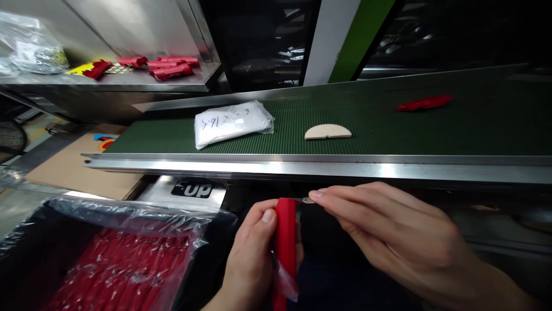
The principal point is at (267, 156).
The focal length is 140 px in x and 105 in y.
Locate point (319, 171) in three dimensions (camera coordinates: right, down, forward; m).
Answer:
(0.105, 0.040, 0.279)

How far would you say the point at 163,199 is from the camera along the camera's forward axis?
0.554 m

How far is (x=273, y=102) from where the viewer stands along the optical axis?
1.485 ft

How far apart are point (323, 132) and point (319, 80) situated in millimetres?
292

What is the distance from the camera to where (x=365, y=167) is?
0.266 meters

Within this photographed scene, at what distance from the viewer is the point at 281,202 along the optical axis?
0.144 m

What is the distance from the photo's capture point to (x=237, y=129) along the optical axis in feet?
1.220

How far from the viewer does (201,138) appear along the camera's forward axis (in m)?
0.383

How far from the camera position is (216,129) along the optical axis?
383 millimetres

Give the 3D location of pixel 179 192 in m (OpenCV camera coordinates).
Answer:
(-0.363, 0.195, 0.566)

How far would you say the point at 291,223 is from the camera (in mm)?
134

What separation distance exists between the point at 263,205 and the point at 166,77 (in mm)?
474

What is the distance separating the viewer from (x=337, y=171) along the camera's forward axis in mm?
270

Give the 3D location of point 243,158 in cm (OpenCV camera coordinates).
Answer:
(-5.6, 0.7, 32.3)

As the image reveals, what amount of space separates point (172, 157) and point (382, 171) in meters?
0.464

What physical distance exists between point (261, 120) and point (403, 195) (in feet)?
1.130

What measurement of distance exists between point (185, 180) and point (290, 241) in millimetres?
605
